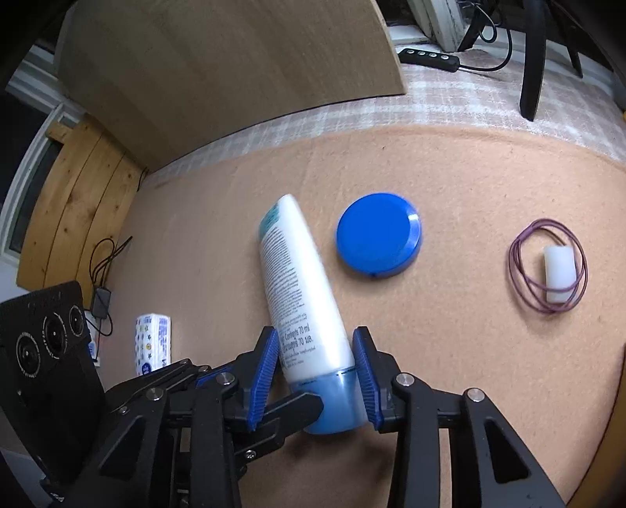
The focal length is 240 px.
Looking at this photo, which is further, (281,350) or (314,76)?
(314,76)

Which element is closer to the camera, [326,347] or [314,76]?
[326,347]

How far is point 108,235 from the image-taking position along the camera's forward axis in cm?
43.2

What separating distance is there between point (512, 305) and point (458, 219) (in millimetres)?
58

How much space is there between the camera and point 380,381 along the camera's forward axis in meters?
0.077

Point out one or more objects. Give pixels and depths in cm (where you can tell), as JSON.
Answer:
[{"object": "round blue lid", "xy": [379, 240], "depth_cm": 12.8}, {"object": "wooden board", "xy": [219, 67]}, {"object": "white block", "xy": [549, 265]}, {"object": "patterned tissue pack", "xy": [152, 344], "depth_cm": 19.5}]

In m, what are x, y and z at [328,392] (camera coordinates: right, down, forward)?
(0.007, 0.055, 0.100)

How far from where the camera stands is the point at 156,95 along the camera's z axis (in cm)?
22.5

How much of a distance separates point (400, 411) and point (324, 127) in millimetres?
224

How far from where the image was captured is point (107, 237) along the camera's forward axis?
430 millimetres

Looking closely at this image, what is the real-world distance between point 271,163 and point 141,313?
26.8 cm

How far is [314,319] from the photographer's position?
0.113 meters

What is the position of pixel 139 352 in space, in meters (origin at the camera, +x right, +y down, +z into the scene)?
(-0.191, 0.089, 0.202)

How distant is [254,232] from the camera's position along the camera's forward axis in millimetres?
196

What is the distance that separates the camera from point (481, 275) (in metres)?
0.106

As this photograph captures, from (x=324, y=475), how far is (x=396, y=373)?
9.8cm

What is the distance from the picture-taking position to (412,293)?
123 millimetres

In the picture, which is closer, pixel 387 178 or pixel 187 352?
pixel 387 178
